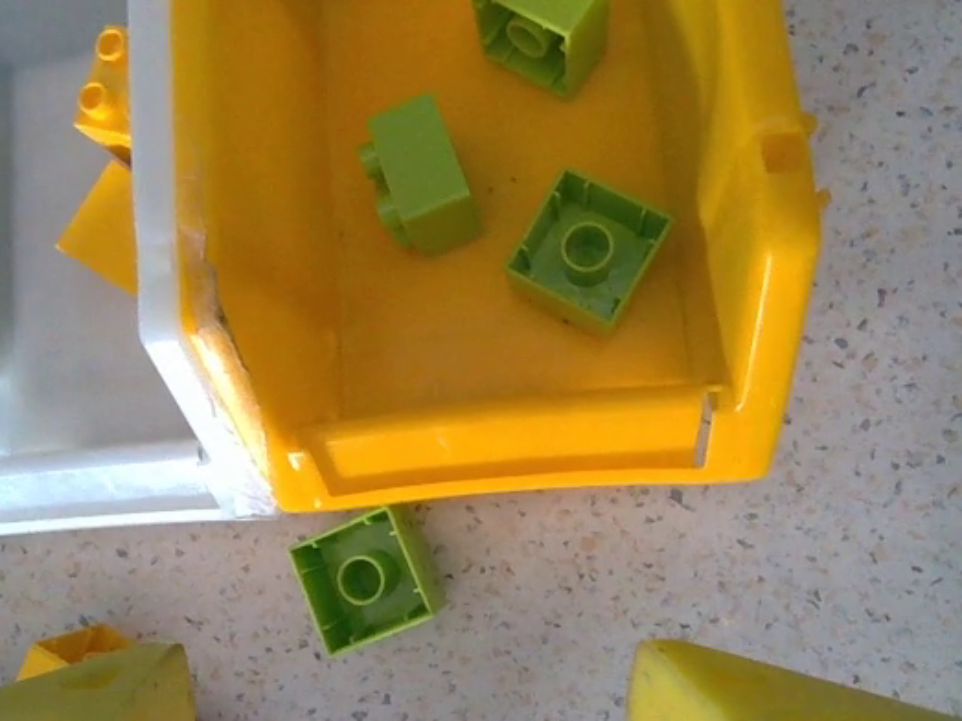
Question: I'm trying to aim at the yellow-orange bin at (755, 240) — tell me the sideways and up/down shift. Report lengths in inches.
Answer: That's 2.4 inches to the right and 1.7 inches up.

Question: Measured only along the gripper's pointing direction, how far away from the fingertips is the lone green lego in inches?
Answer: 3.4 inches from the fingertips.

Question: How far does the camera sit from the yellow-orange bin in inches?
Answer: Somewhere near 5.0 inches.

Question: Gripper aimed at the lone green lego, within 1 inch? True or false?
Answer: False

